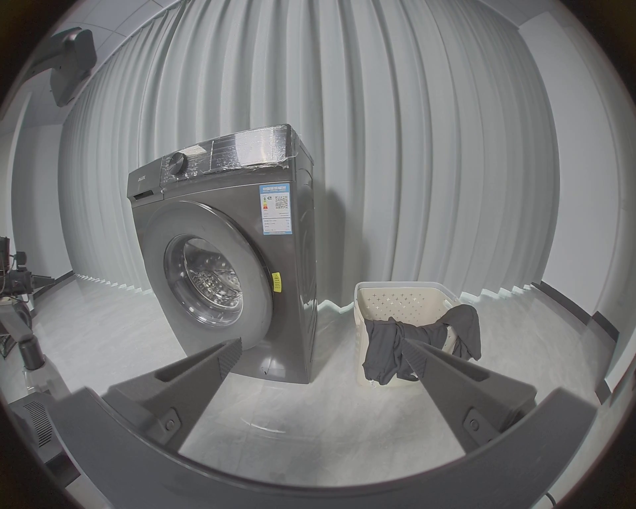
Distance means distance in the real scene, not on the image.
Please estimate how far the spot at pixel (x=439, y=301) lies from the spot at pixel (x=174, y=218).
I'd say 37.1 inches.

Please estimate how far the spot at pixel (x=322, y=309) lies from the spot at pixel (x=337, y=368).
I'd say 17.4 inches.

Please estimate how far the spot at pixel (x=209, y=326) lies from the spot at pixel (x=310, y=263).
I'd say 16.2 inches.

what is distance of the spot at pixel (x=209, y=326) to the camera
I'd say 18.8 inches.

Who's closer to the camera, the spot at pixel (x=310, y=263) or the spot at pixel (x=174, y=218)?
the spot at pixel (x=174, y=218)

quick q: the spot at pixel (x=322, y=309) farther from cam than the spot at pixel (x=439, y=301)? Reply YES or NO.
YES.

